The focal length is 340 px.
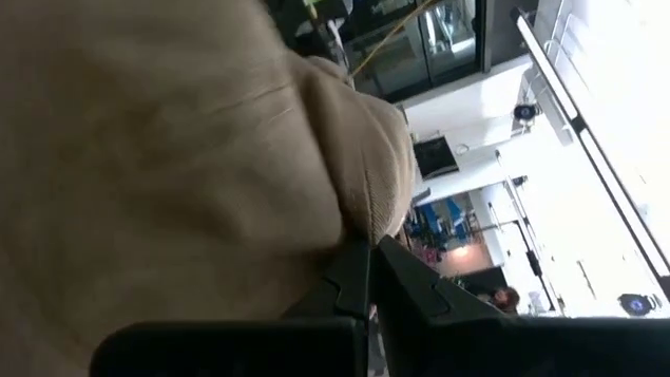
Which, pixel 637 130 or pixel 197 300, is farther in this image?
pixel 637 130

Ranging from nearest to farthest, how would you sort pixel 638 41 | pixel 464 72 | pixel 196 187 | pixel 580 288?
pixel 196 187, pixel 638 41, pixel 580 288, pixel 464 72

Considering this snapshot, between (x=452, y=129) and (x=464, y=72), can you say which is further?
(x=452, y=129)

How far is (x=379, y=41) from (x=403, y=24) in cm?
36.4

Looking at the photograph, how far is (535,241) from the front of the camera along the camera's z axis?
4.41m

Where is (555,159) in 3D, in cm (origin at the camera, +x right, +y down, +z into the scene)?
(268.9, -34.8, 410.6)

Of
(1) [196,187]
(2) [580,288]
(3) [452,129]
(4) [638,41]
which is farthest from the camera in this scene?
(3) [452,129]

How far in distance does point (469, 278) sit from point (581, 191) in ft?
5.26

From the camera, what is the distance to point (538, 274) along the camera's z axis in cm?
415.9

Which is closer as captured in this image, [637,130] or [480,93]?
[637,130]

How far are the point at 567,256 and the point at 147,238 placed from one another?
504.3 centimetres

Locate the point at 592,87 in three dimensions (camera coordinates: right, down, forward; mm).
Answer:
(2767, -1090, 3600)

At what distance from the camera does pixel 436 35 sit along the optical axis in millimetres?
4325

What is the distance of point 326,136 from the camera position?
0.12 meters

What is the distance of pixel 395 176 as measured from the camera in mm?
114

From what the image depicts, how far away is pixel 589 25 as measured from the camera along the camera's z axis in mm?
3475

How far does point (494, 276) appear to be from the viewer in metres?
4.16

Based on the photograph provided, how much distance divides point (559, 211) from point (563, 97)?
1.74m

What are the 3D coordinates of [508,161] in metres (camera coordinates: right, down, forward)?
(2.478, -0.394, 4.851)

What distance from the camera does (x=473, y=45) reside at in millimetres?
4306

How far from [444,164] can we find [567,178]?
168.6 centimetres

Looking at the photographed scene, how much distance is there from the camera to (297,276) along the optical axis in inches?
4.36

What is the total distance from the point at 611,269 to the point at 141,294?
15.281 feet
